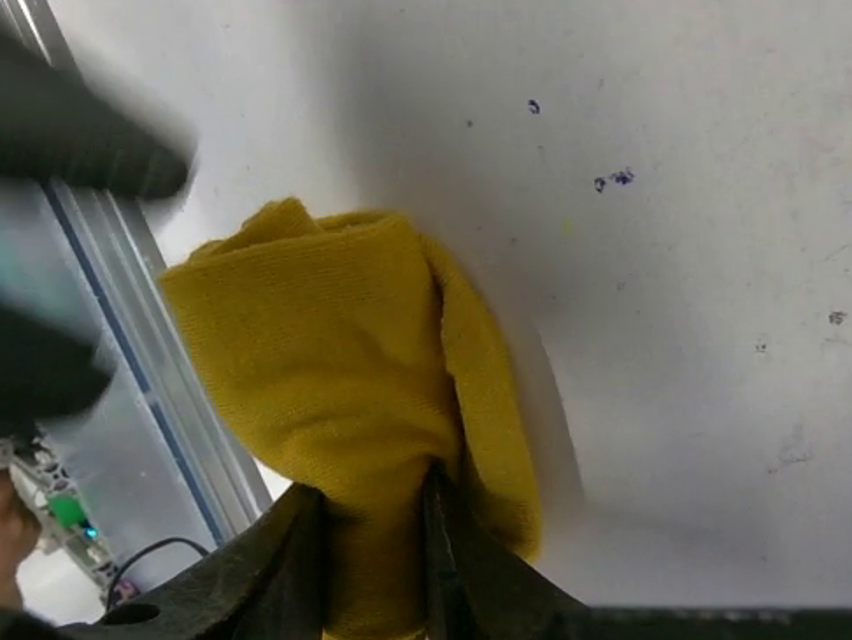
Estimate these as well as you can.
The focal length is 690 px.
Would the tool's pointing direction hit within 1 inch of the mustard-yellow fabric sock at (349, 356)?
no

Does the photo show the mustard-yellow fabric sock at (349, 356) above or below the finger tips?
above

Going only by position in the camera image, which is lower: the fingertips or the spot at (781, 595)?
the spot at (781, 595)

